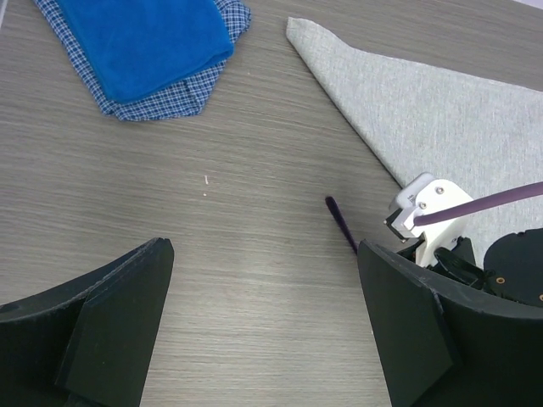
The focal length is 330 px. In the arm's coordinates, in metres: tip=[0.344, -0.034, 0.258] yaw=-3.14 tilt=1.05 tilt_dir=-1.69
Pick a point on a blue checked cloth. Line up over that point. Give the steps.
Blue checked cloth: at (185, 97)
Going straight down, the gripper lands at: (222, 254)
Offset right in the image ≈ -0.049 m
Offset up in the image ≈ 0.180 m
Image right, in the arm's axes = (cos(yaw), sin(yaw)) = (cos(-3.14), sin(-3.14)) = (-1.000, -0.002)
Image up, in the arm's axes = (-sin(yaw), cos(yaw)) = (0.002, -1.000)
Move = offset right × image right + offset up × image up = -0.049 × (-1.000, -0.002) + 0.180 × (0.002, -1.000) = (0.049, -0.180) m
Target = tip + move = (0.344, -0.034) + (0.049, -0.180) = (0.393, -0.214) m
Distance to move = √(0.049² + (-0.180)²) = 0.187 m
Already lined up (within 0.02 m)? 0.187 ≥ 0.02, so no
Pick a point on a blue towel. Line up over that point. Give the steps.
Blue towel: at (142, 46)
Going straight down, the gripper lands at: (222, 254)
Offset right in the image ≈ -0.097 m
Offset up in the image ≈ 0.224 m
Image right, in the arm's axes = (cos(yaw), sin(yaw)) = (cos(-3.14), sin(-3.14)) = (-1.000, -0.002)
Image up, in the arm's axes = (-sin(yaw), cos(yaw)) = (0.002, -1.000)
Move = offset right × image right + offset up × image up = -0.097 × (-1.000, -0.002) + 0.224 × (0.002, -1.000) = (0.097, -0.224) m
Target = tip + move = (0.344, -0.034) + (0.097, -0.224) = (0.441, -0.258) m
Distance to move = √(0.097² + (-0.224)²) = 0.244 m
Already lined up (within 0.02 m)? 0.244 ≥ 0.02, so no
